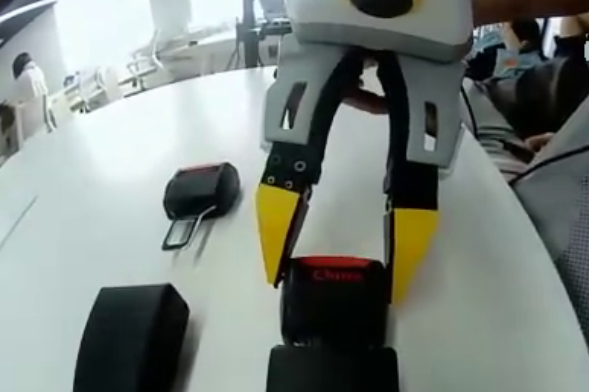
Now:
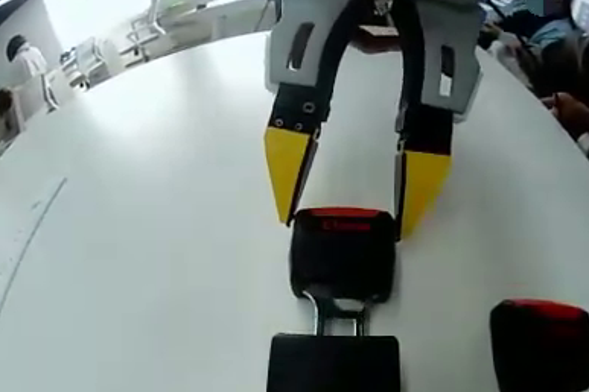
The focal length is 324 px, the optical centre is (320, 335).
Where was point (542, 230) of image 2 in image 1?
hidden
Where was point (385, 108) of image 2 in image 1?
hidden
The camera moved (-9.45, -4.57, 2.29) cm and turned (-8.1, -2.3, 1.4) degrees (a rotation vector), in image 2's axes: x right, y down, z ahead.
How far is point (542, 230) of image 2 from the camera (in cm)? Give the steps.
Match in image 1: hidden, so can't triangulate
Estimated depth ≈ 17.3 cm
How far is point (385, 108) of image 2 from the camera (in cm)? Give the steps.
Match in image 1: hidden, so can't triangulate
Estimated depth ≈ 23.0 cm
